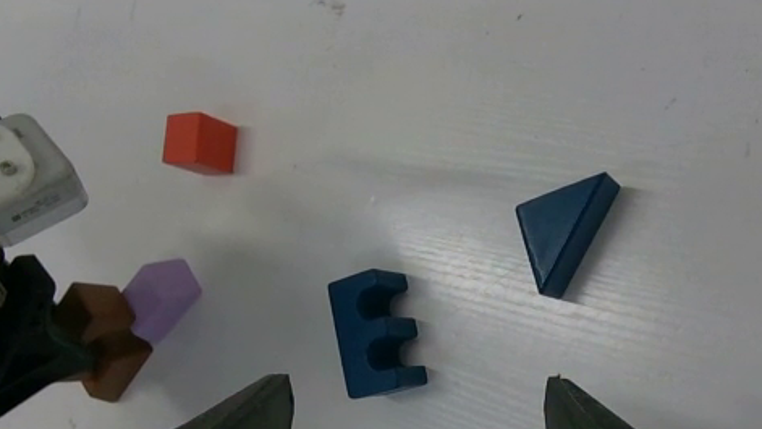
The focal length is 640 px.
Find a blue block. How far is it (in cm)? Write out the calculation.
Pixel: (369, 337)
Endpoints: (363, 272), (389, 393)
Apparent size = sqrt((389 - 363)^2 + (393 - 272)^2) = 124 px
True size: about 5.9 cm
Distance = focal length * true size / apparent size = 640 * 5.9 / 124 = 30.5 cm
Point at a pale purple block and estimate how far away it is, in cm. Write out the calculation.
Pixel: (164, 288)
Endpoints: (133, 326), (186, 263)
Apparent size = sqrt((186 - 133)^2 + (326 - 263)^2) = 82 px
True size: about 5.0 cm
Distance = focal length * true size / apparent size = 640 * 5.0 / 82 = 39.0 cm
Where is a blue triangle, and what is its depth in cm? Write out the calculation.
Pixel: (560, 224)
Endpoints: (520, 205), (590, 242)
Apparent size = sqrt((590 - 520)^2 + (242 - 205)^2) = 79 px
True size: about 3.5 cm
Distance = focal length * true size / apparent size = 640 * 3.5 / 79 = 28.4 cm
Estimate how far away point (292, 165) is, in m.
0.369
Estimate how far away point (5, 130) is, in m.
0.246
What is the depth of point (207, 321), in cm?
39.4
